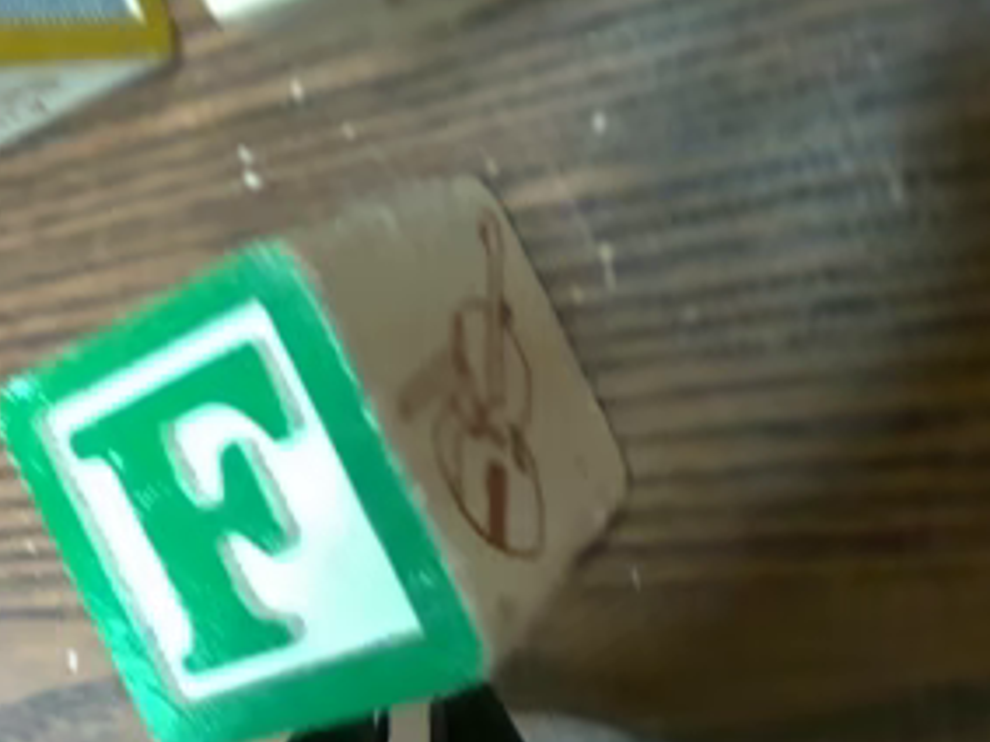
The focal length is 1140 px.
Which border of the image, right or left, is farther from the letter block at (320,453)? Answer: right
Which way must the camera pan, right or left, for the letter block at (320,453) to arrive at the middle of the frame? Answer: left
